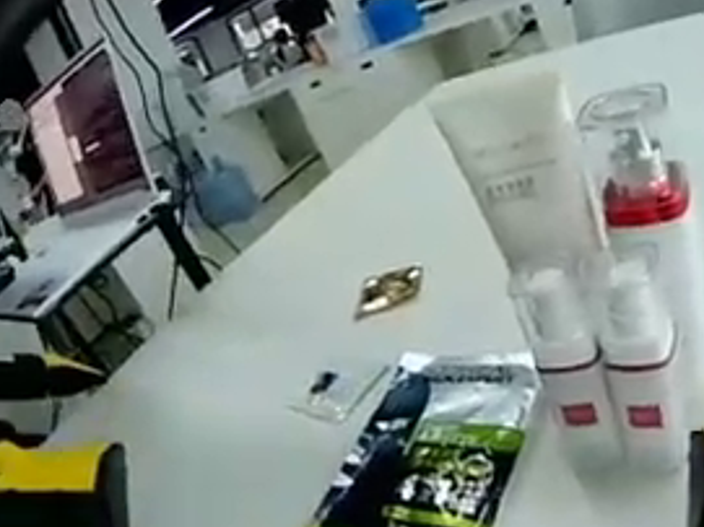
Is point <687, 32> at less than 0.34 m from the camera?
Nope
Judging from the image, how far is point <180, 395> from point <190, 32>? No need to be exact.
5.42 m
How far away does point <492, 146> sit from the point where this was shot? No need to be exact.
0.22 m
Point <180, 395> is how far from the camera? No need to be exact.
0.51 m
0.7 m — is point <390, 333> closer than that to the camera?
Yep
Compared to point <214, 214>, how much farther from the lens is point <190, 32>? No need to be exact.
1.46 m
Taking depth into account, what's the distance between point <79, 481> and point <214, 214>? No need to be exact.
3.68 m
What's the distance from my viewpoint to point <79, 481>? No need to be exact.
0.09 m
